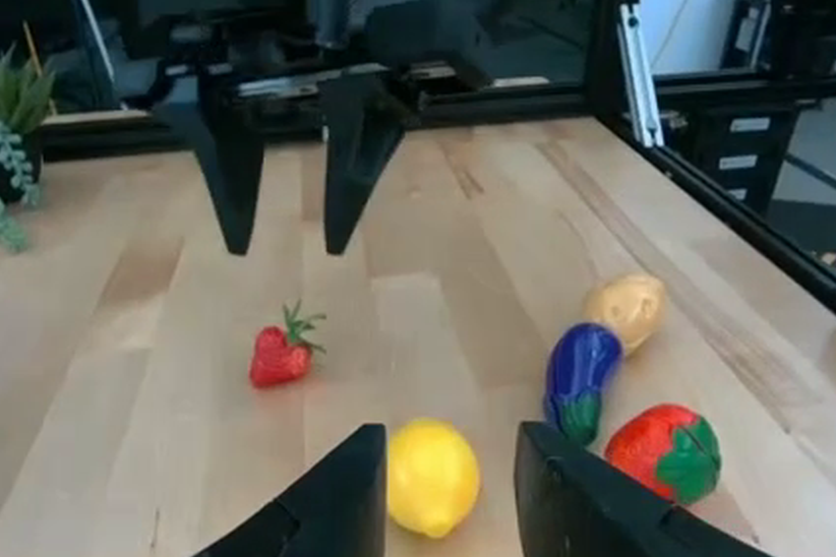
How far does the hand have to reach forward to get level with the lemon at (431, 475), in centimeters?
About 12.2 cm along the axis.
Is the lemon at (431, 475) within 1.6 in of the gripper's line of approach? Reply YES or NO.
NO.
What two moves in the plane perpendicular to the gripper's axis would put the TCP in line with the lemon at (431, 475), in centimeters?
You'd move 0.4 cm to the right and 7.9 cm down.
